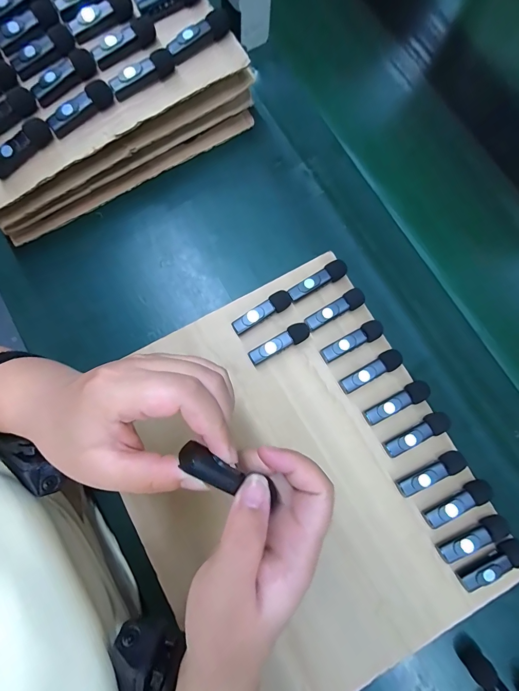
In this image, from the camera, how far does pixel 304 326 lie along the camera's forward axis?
32.2 centimetres

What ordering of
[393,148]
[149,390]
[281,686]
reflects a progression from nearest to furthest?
[149,390] → [281,686] → [393,148]

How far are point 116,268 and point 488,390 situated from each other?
1.349 feet

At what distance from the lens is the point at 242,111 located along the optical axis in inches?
14.33

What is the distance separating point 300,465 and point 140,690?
17.6 cm

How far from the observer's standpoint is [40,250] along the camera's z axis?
0.357m

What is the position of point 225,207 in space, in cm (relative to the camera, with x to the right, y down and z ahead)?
(-3.7, -15.2, 35.9)

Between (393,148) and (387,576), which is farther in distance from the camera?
(393,148)

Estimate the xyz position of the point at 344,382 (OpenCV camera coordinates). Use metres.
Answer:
(0.083, 0.036, 0.317)

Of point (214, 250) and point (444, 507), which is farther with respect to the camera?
point (214, 250)

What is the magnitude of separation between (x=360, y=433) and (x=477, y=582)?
15.2 centimetres

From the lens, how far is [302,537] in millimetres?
167

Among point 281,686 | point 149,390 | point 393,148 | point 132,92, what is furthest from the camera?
point 393,148

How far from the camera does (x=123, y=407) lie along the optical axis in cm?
15.2

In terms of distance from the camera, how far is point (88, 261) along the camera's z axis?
1.161 ft

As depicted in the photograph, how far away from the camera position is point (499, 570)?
0.915 ft

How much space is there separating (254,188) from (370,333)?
0.671 feet

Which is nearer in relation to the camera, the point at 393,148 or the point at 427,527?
the point at 427,527

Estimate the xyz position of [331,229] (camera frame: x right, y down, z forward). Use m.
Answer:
(0.077, -0.125, 0.351)

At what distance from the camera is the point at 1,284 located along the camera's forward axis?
0.348 m

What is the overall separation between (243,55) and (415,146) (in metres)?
0.524

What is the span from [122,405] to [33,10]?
0.412 metres

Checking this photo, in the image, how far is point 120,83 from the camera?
30.0 cm
